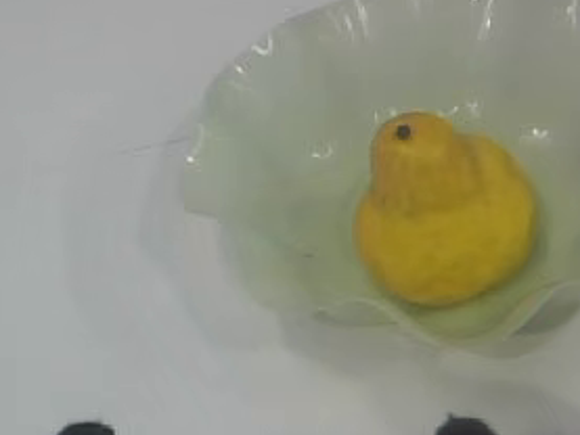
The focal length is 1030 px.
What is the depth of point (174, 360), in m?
0.44
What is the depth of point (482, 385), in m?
0.41
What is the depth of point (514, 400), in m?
0.40
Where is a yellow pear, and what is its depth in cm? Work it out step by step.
Pixel: (444, 220)
Opposite edges: (364, 195), (535, 235)
Span in pixels = sqrt((535 - 364)^2 + (235 - 195)^2) = 176 px
Real span: about 7.0 cm
Distance from the camera = focal length * real span / span in pixels = 1030 * 7.0 / 176 = 41.0 cm
